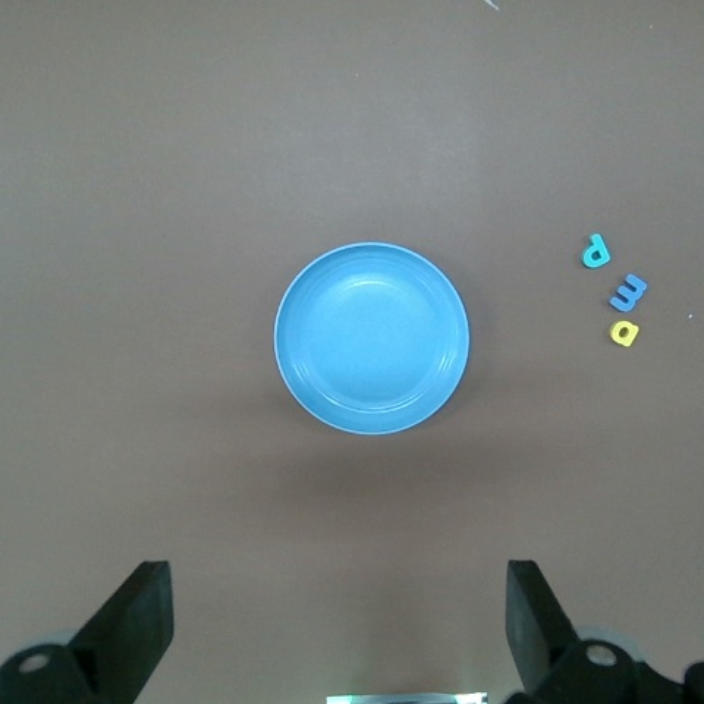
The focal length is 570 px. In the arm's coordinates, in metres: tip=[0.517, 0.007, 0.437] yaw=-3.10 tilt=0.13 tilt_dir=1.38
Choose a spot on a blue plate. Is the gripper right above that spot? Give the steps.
Blue plate: at (371, 339)
Going straight down, the gripper lands at: (379, 327)
Offset right in the image ≈ -0.009 m
Offset up in the image ≈ -0.013 m
Image right, in the arm's axes = (cos(yaw), sin(yaw)) = (cos(-3.10), sin(-3.10)) = (-0.999, -0.042)
Image up, in the arm's axes = (-sin(yaw), cos(yaw)) = (0.042, -0.999)
Move = offset right * image right + offset up * image up = -0.009 * (-0.999, -0.042) + (-0.013) * (0.042, -0.999) = (0.008, 0.013) m
New position = tip + move = (0.517, 0.007) + (0.008, 0.013) = (0.525, 0.020) m
Distance to move = sqrt(0.008^2 + 0.013^2) = 0.015 m
Lined up (within 0.02 m)? 0.015 < 0.02, so yes
